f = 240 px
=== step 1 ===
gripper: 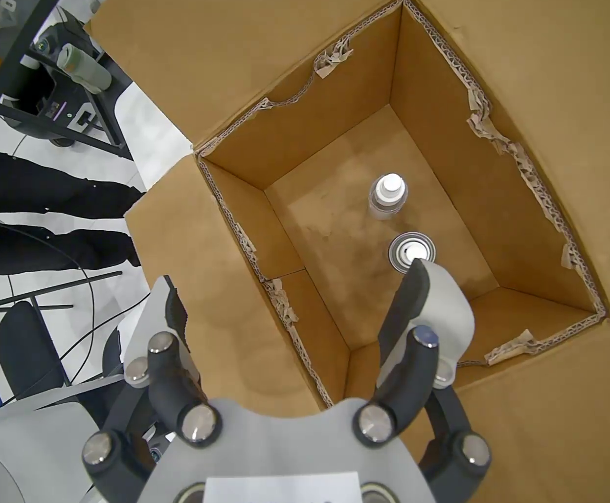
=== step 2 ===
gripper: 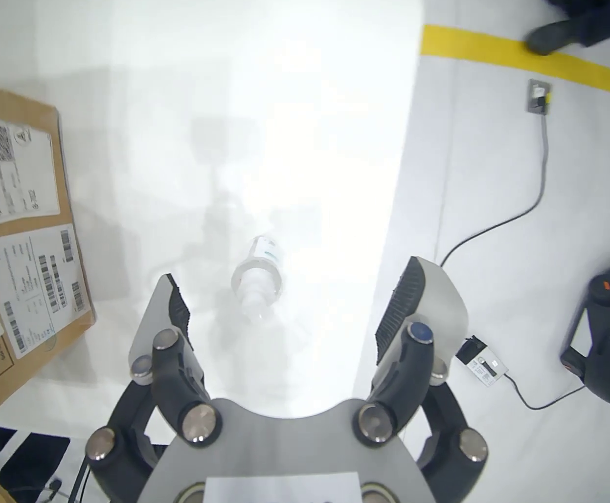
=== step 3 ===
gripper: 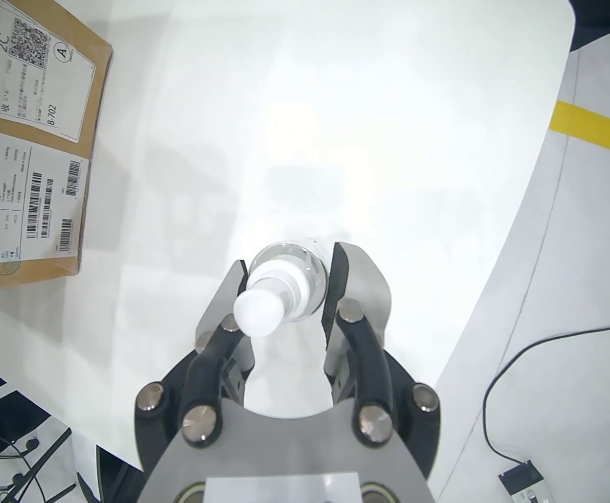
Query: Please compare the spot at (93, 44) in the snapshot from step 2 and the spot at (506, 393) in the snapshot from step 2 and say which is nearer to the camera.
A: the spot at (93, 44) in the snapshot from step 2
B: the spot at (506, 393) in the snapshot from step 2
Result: A
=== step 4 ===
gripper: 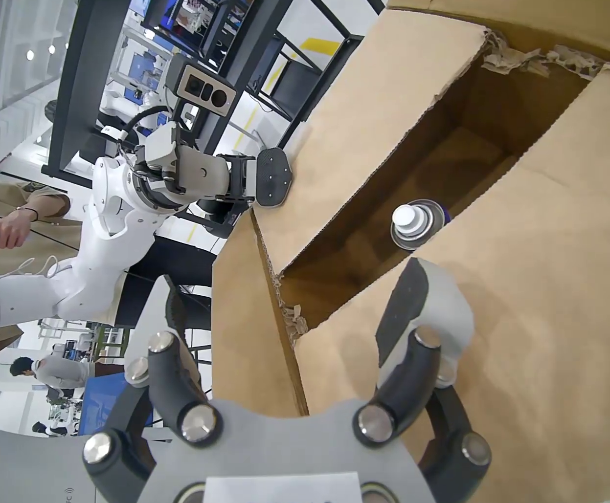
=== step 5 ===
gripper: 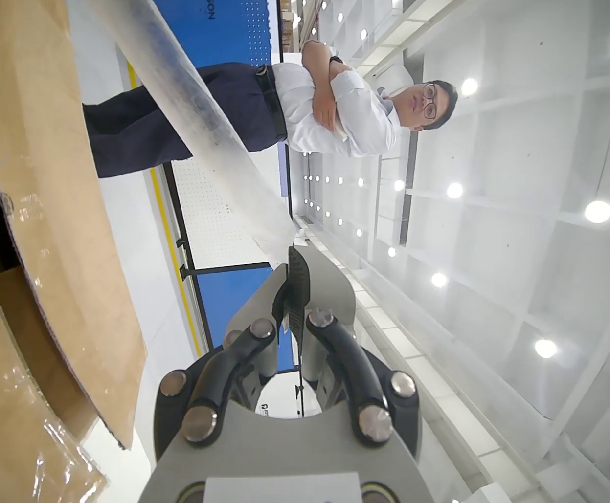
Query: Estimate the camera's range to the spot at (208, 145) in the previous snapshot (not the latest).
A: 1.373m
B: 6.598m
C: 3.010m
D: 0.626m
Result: D
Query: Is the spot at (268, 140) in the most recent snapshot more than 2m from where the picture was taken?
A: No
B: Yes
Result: A
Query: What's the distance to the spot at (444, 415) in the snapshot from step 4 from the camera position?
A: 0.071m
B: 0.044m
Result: A
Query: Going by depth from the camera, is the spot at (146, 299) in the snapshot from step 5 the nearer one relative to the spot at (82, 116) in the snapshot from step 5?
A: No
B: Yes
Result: A
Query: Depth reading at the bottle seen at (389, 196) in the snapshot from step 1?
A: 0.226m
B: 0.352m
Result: A
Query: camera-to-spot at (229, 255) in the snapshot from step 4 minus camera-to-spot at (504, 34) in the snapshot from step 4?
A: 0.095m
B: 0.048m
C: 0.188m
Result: C
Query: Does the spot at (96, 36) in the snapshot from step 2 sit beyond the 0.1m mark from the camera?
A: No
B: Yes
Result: B
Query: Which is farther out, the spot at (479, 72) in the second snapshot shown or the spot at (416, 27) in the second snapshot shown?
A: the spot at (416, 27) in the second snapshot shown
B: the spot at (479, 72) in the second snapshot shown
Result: B
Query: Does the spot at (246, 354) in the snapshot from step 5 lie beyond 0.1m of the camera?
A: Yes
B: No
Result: B
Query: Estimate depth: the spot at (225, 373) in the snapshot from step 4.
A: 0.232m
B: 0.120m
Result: A
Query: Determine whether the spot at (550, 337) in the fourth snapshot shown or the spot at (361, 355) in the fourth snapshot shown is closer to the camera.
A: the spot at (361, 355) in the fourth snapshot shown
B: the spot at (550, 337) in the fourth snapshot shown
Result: B
